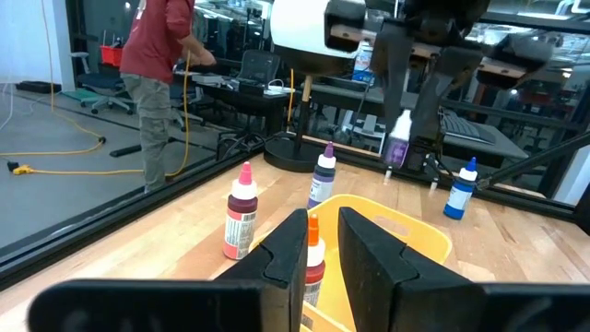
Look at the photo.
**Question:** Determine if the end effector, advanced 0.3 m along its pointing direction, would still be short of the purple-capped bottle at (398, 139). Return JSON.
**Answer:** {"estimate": false}

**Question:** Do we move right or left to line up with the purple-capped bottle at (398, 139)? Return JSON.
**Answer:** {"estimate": "right"}

